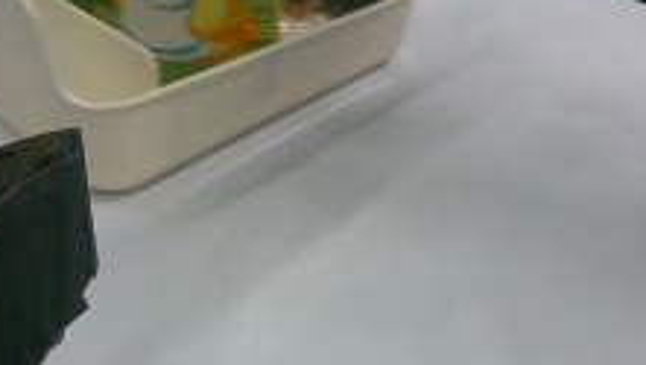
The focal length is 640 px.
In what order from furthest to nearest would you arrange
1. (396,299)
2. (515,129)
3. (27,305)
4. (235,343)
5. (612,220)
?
(515,129) → (612,220) → (396,299) → (235,343) → (27,305)

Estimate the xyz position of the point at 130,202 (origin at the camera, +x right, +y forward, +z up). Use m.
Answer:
(-0.079, 0.266, -0.008)

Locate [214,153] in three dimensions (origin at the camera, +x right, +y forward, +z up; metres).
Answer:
(-0.050, 0.296, 0.014)

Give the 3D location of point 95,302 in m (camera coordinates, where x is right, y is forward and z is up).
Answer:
(-0.079, 0.226, -0.041)

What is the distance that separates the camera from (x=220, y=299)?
9.20 inches

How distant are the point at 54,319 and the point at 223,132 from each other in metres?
0.213

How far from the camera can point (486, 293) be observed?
249 mm

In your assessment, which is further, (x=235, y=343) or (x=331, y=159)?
(x=331, y=159)

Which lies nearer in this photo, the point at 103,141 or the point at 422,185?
the point at 103,141

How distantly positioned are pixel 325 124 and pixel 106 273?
0.135 meters

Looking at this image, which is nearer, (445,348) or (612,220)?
(445,348)

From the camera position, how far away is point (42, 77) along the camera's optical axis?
22.7 centimetres

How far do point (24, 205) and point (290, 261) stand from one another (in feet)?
0.599

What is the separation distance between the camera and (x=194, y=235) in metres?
0.257

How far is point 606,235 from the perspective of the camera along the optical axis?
283mm

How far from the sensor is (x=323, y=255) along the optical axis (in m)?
0.255

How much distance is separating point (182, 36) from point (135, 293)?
0.110m

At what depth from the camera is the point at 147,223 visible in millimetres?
258

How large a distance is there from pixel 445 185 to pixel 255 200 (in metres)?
0.090

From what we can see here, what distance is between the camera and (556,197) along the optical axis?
30.1 centimetres

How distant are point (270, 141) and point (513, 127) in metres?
0.134

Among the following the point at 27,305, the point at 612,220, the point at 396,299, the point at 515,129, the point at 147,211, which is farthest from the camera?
the point at 515,129

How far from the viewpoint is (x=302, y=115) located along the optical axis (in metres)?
0.328
